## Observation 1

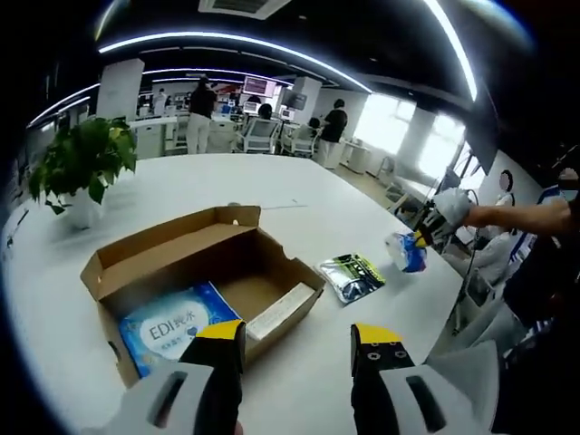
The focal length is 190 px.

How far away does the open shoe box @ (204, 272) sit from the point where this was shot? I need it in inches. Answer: 10.7 inches
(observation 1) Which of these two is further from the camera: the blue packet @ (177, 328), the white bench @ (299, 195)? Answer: the white bench
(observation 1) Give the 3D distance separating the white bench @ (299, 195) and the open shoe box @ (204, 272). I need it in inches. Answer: 19.8 inches
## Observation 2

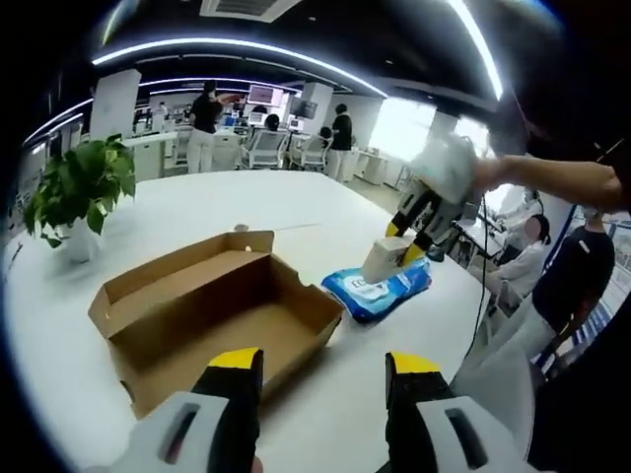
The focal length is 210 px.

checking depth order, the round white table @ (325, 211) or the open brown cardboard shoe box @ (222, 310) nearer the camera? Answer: the open brown cardboard shoe box
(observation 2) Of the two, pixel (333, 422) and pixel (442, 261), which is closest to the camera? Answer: pixel (333, 422)
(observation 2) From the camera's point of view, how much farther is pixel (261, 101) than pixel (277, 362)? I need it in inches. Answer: 82.7 inches
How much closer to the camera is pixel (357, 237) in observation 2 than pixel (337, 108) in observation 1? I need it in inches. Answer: 86.6 inches
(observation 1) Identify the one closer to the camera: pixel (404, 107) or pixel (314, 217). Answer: pixel (314, 217)
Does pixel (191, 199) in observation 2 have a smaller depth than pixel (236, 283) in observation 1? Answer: no
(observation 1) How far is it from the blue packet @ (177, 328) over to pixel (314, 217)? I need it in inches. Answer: 19.0 inches
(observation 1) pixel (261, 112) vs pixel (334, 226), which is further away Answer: pixel (261, 112)
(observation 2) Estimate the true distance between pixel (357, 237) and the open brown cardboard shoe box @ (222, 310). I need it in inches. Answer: 18.5 inches
